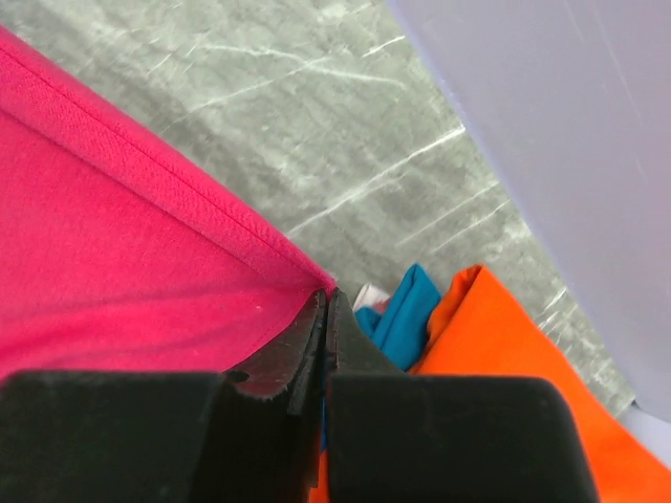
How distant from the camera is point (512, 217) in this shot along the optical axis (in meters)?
0.29

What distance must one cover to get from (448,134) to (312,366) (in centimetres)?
21.6

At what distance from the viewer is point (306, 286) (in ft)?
0.55

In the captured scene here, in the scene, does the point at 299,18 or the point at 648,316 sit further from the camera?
the point at 648,316

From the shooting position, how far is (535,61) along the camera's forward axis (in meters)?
0.20

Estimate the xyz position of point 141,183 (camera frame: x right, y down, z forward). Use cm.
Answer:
(-7.2, -2.3, 14.6)

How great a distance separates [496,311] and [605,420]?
5.01 inches

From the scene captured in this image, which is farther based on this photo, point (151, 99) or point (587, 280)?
point (587, 280)

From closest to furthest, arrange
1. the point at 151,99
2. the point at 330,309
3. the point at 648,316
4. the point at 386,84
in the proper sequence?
the point at 330,309 → the point at 151,99 → the point at 386,84 → the point at 648,316

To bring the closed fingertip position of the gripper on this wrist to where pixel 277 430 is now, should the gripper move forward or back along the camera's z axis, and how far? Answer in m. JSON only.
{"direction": "back", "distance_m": 0.099}

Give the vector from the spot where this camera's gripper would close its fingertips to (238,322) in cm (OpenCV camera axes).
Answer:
(-3.8, 1.2, 2.1)

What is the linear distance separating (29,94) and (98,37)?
6.5 centimetres

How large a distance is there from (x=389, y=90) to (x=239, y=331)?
0.528 feet

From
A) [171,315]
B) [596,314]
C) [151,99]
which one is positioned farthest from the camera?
[596,314]

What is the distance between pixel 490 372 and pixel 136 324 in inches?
6.09

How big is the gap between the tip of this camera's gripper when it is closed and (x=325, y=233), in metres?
0.09

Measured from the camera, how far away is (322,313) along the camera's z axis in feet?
0.39

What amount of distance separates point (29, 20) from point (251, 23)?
92 mm

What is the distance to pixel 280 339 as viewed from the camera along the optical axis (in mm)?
97

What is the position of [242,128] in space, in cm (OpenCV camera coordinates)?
(-5.1, -6.1, 20.8)

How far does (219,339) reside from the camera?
0.563 feet

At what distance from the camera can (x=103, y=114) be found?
134 millimetres

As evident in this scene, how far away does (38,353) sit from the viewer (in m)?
0.15

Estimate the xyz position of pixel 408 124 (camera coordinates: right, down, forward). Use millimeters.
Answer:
(39, -76, 249)

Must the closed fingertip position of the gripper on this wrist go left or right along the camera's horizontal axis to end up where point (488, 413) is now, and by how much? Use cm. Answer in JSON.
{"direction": "right", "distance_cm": 1.6}

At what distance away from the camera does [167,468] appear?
0.096 feet

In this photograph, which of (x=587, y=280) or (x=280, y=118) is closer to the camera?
(x=280, y=118)
